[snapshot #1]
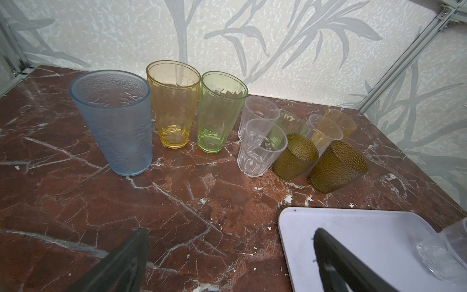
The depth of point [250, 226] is 11.0 inches.
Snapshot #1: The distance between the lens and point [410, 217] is 15.1 inches.
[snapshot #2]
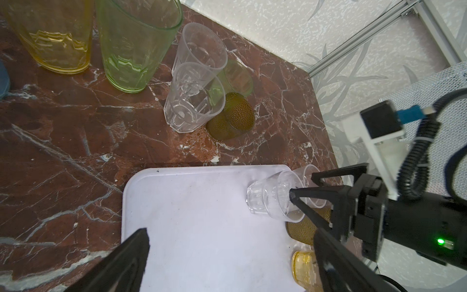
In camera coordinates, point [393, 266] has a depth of 22.2 inches.
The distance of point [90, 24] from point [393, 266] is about 38.2 inches.
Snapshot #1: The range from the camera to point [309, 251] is 10.8 inches.
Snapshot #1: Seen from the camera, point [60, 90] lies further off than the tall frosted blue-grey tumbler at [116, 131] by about 6.4 inches.
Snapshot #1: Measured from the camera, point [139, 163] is 10.6 inches away.
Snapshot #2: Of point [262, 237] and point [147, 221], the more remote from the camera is point [262, 237].
